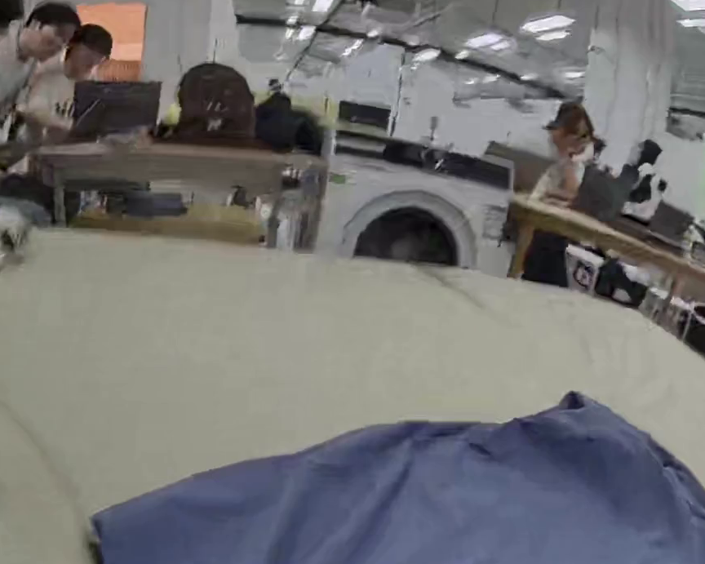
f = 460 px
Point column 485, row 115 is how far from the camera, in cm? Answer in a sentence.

From the viewpoint of this photo, point column 485, row 115 is 795.2 centimeters away.

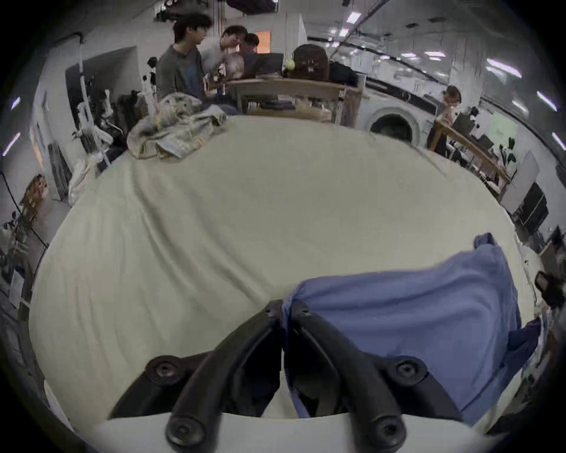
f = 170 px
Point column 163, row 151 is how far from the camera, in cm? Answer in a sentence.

From the viewpoint of this photo, point column 163, row 151 is 34.8 centimeters away.

